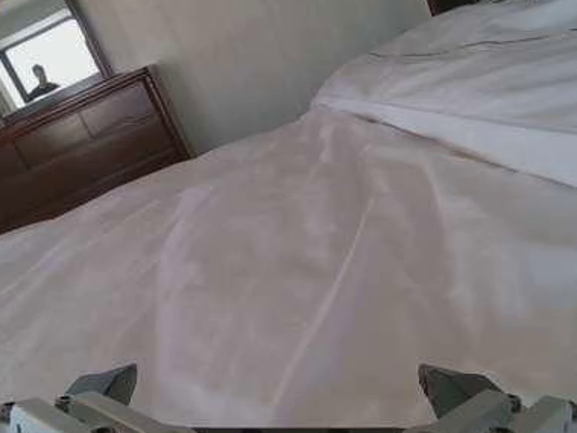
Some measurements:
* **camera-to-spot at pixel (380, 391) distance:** 38.5 cm.
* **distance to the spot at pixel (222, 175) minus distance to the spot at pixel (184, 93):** -227.9 cm.
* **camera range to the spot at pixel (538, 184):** 58.1 cm.
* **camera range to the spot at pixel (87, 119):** 290.4 cm.
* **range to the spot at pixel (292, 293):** 56.0 cm.
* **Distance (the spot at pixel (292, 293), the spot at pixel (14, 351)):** 37.4 cm.
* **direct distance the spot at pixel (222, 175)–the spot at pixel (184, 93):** 240.9 cm.
